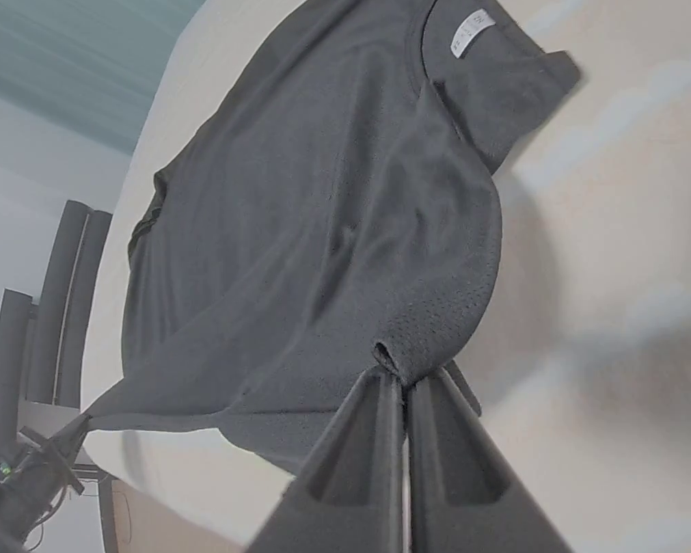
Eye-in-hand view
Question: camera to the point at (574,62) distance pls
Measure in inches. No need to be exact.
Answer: The depth is 5 inches.

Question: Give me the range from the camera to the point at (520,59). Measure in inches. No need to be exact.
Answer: About 6 inches.

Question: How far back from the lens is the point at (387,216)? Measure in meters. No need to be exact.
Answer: I'd say 0.18 meters.

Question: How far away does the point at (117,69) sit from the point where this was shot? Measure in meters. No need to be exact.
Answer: It's about 1.60 meters away.

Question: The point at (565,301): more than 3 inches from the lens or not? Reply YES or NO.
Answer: YES.

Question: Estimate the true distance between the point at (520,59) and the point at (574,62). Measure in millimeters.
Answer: Just about 29 millimeters.

